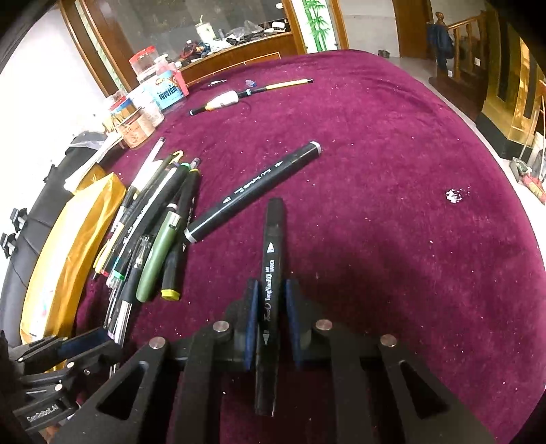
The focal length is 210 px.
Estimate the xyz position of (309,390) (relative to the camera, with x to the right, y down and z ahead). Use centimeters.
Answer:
(2.1, 8.8, 8.9)

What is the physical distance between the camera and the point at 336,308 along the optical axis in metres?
0.112

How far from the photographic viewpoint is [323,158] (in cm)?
19.0

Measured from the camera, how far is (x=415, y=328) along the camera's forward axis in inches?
3.51

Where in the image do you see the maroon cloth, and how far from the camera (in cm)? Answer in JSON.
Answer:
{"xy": [392, 204], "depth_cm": 14.0}

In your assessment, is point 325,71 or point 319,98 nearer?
point 319,98

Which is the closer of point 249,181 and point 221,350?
point 221,350

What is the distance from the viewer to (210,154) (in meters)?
0.257

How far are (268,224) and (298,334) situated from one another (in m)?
0.088

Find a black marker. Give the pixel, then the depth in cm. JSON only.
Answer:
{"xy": [271, 273], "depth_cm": 12.3}

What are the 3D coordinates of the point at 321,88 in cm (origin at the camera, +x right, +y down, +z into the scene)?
(8.8, -24.9, 30.3)

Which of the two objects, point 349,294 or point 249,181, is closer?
point 349,294

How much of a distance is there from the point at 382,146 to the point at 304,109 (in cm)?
13.8

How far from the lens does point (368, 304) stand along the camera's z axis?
108mm

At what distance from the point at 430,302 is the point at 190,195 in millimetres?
219

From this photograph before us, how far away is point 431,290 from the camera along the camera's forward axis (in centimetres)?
9.7

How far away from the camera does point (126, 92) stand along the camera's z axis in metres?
1.098

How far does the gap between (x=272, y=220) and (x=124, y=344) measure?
0.170m

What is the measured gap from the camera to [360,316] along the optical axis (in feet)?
0.345
